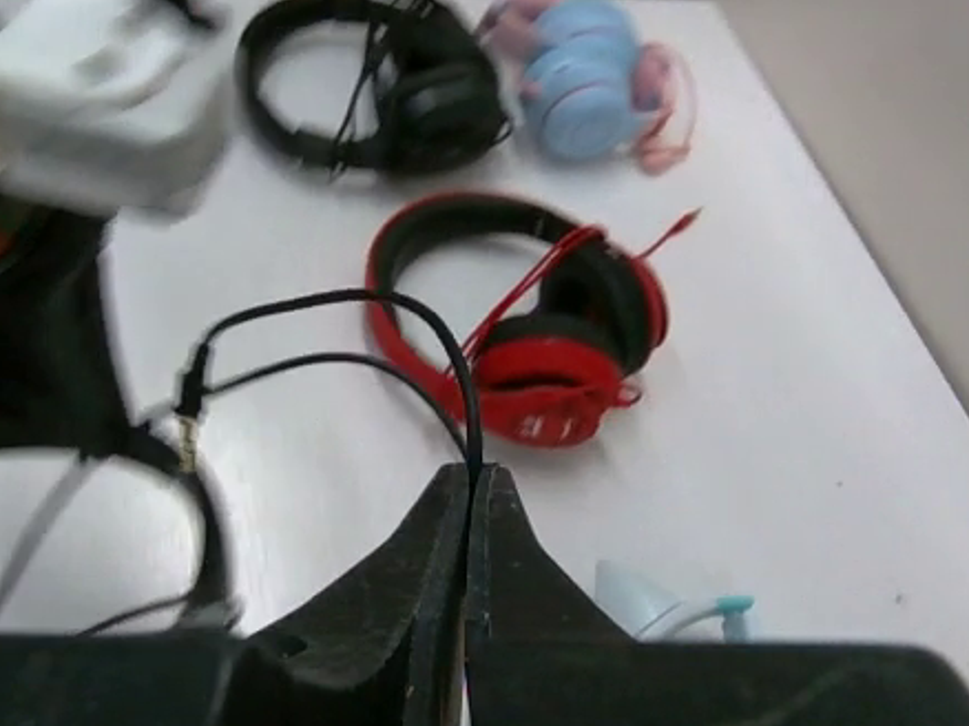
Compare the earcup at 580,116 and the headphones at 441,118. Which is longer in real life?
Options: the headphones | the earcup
the headphones
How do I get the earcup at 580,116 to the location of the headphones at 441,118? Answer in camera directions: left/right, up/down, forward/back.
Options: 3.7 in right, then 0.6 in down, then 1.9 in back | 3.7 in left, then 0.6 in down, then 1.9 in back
3.7 in left, then 0.6 in down, then 1.9 in back
